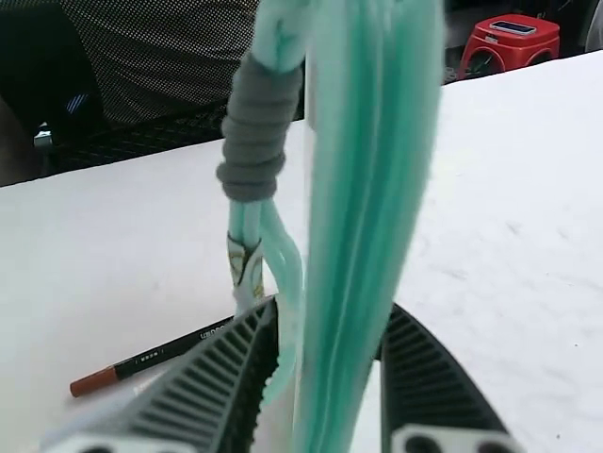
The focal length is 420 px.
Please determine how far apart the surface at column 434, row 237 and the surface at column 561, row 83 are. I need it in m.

0.339

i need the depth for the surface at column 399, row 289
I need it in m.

0.294

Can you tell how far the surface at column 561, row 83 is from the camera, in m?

0.522

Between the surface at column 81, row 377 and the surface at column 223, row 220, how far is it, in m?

0.158

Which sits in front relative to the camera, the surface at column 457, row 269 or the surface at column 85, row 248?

surface at column 457, row 269

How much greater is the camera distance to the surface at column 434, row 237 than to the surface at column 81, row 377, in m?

0.074

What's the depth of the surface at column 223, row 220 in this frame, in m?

0.365

